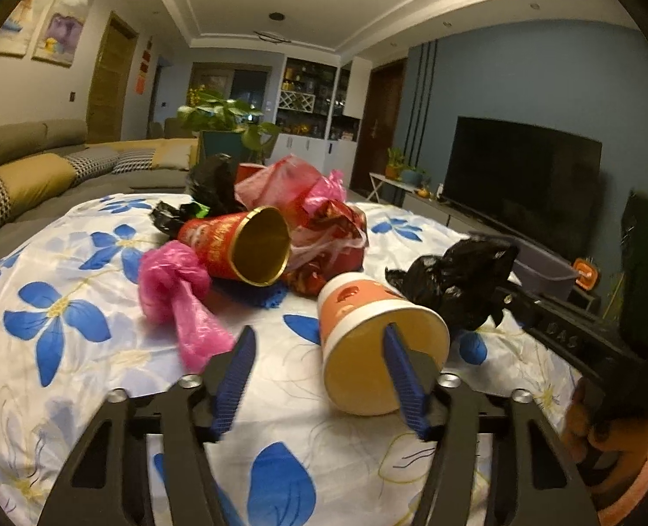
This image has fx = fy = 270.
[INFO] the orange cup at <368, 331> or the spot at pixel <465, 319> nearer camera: orange cup at <368, 331>
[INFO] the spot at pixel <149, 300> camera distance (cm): 15
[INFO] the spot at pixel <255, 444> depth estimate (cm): 11
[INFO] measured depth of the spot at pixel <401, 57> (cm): 297
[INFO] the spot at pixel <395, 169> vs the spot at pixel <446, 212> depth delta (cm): 80
